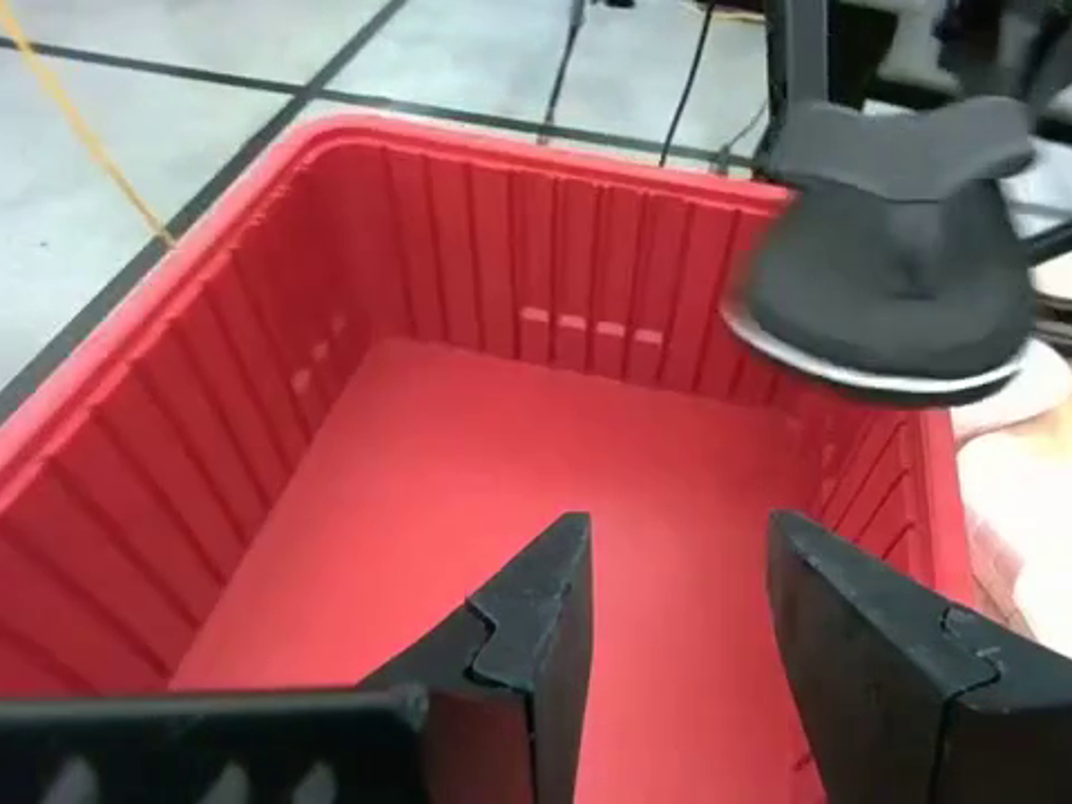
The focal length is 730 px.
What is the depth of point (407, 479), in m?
0.555
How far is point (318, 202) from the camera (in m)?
0.515
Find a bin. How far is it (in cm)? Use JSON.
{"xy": [420, 360], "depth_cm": 63.3}
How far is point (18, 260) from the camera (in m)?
2.063
